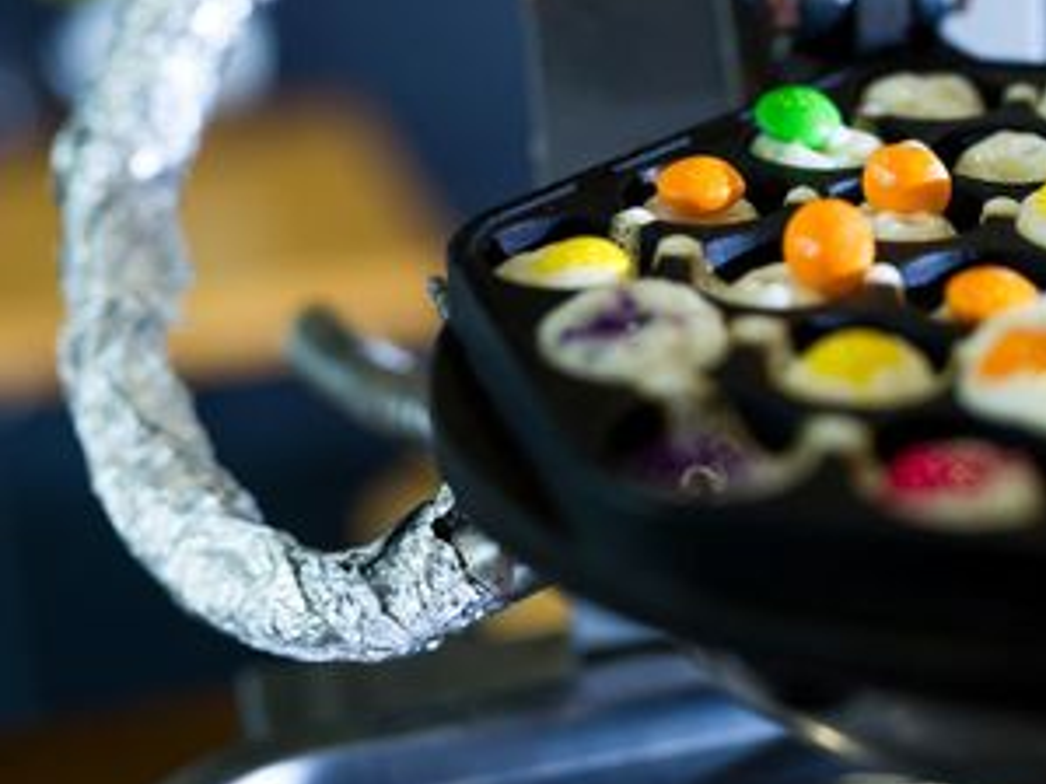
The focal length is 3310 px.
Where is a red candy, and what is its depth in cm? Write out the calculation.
Pixel: (946, 470)
Endpoints: (886, 477), (1012, 460)
Size in the image = sqrt((1012 - 886)**2 + (477 - 460)**2) = 127 px
Physical size ~ 1.5 cm
Distance from the camera = focal length * physical size / size in the image = 3310 * 1.5 / 127 = 39.1 cm
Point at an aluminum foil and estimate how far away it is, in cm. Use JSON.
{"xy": [152, 271], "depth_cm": 54.3}
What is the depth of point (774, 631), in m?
0.360
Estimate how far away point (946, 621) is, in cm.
35.8
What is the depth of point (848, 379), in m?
0.403
